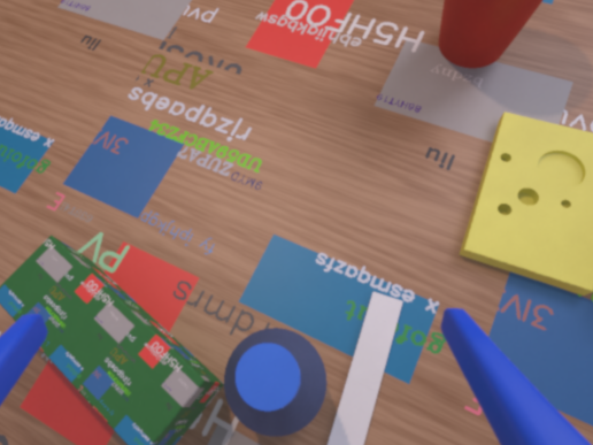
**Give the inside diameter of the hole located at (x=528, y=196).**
about 1.5 centimetres

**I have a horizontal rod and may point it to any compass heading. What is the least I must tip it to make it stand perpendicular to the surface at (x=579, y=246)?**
about 90 deg

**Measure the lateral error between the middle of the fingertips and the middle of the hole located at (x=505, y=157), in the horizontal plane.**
about 23.6 centimetres

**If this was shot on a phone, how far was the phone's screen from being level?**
about 23 deg

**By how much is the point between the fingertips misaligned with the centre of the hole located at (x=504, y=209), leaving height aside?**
about 20.1 centimetres

